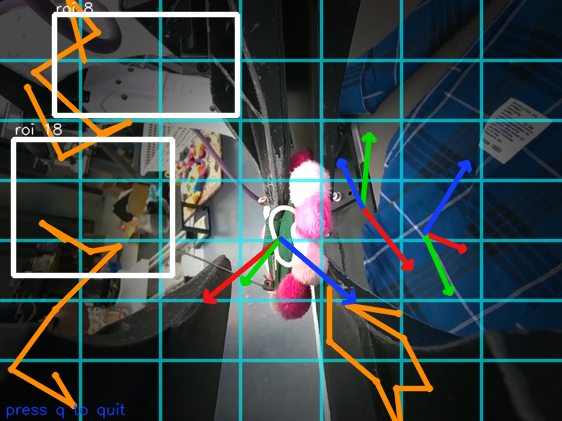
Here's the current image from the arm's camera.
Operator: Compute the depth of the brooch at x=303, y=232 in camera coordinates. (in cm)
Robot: approximately 11.3 centimetres
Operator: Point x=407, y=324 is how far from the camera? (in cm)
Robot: approximately 7.8 centimetres
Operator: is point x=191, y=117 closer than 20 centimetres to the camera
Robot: no
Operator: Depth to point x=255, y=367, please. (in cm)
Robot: approximately 54.8 centimetres
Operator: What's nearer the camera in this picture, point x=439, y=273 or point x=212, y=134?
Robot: point x=439, y=273
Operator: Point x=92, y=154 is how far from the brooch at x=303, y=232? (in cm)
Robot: approximately 354.3 centimetres
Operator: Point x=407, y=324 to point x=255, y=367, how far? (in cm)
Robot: approximately 52.4 centimetres
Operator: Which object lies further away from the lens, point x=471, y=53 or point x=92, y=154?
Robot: point x=92, y=154
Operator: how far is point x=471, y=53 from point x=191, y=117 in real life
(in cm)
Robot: approximately 31.4 centimetres
